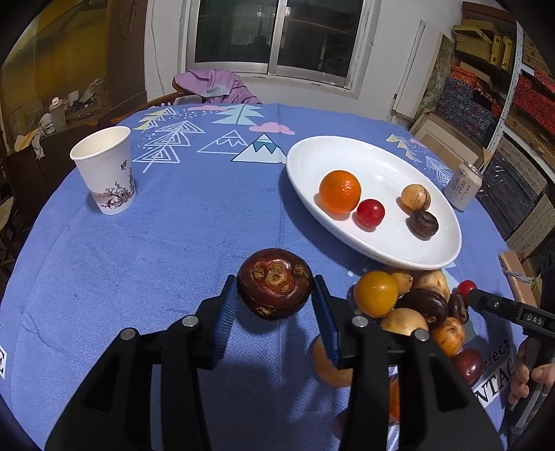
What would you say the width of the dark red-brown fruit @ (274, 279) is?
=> 4.0 cm
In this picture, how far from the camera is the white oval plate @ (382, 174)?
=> 31.3 cm
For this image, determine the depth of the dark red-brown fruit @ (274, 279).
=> 10.9 cm
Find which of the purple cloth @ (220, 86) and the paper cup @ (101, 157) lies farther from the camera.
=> The purple cloth
